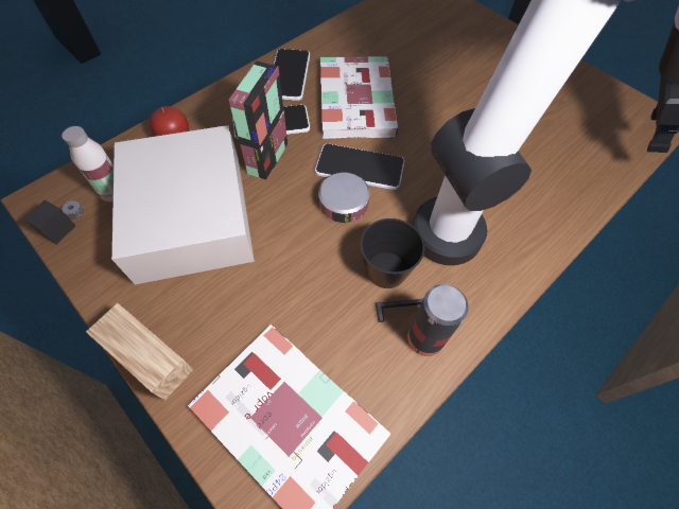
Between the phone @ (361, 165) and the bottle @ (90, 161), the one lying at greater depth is the phone.
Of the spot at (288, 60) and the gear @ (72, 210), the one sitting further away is the spot at (288, 60).
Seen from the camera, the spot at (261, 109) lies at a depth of 26 inches.
